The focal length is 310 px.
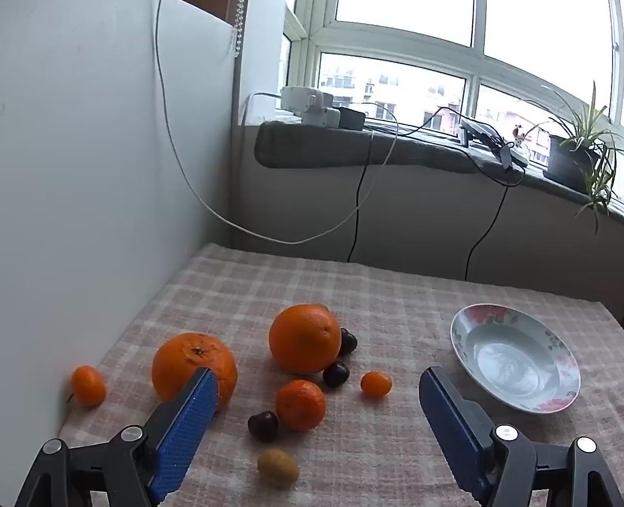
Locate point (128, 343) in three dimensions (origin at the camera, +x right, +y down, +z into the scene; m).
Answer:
(-0.200, 0.092, 0.280)

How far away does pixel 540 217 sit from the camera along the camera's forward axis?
0.51 meters

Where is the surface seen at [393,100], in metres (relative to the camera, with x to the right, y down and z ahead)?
(0.342, -0.672, 1.182)

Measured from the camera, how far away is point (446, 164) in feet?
1.68

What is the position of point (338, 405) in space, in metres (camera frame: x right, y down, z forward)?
(0.022, 0.130, 0.240)

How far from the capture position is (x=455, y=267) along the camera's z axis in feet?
1.88

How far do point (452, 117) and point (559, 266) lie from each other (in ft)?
2.73

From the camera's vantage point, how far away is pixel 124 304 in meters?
0.30

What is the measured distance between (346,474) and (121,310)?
0.922 feet

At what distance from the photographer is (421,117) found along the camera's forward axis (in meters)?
1.19

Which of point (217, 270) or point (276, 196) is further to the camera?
point (276, 196)

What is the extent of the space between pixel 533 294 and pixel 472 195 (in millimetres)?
217

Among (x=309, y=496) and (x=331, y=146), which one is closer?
(x=309, y=496)

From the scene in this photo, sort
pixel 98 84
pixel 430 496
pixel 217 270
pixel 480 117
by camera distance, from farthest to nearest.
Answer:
pixel 480 117 → pixel 217 270 → pixel 98 84 → pixel 430 496

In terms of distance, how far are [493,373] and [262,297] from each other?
291 millimetres

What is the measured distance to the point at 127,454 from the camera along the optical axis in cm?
5.6

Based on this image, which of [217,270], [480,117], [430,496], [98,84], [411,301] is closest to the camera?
[430,496]

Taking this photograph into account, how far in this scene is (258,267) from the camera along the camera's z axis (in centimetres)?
44.5

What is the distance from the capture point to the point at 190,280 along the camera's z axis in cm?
39.6

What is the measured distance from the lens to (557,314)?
39.2 cm

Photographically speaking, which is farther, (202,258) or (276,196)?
(276,196)

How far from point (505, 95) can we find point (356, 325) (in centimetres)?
133.8

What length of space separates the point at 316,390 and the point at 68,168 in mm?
278
